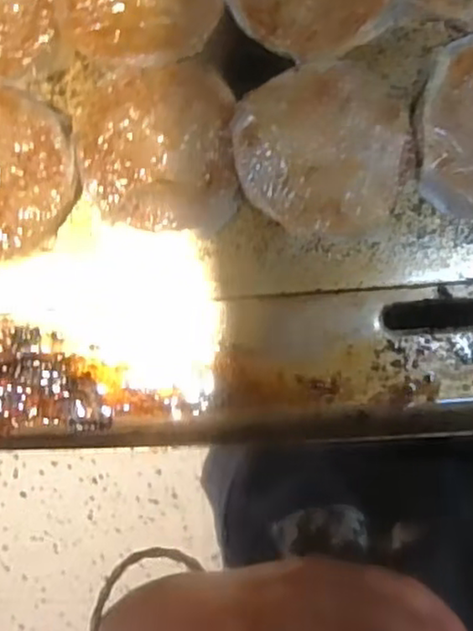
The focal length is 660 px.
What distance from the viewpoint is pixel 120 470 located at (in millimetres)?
1546

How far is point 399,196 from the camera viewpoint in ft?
1.254

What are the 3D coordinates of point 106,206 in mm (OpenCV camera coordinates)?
(-79, -67, 399)

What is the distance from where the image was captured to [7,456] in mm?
1570

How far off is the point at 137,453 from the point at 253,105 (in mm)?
1260

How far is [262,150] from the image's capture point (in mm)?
374

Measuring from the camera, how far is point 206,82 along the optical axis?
38.1 centimetres

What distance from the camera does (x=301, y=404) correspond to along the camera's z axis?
1.394 ft

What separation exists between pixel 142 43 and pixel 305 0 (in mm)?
101

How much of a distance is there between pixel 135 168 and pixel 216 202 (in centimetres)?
5.3

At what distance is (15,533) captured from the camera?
158.3cm

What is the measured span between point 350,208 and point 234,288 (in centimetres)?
8.9

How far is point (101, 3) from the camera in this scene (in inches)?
15.03

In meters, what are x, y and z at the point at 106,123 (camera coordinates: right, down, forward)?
(-0.079, -0.116, 0.390)

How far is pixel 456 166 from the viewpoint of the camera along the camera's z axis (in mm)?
363

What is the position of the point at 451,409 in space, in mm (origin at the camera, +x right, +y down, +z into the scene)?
(130, 55, 404)

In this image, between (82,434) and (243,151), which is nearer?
(243,151)

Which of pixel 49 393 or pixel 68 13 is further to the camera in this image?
pixel 49 393

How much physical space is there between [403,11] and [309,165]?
0.108 m

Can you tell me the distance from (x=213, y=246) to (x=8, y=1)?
0.198 metres
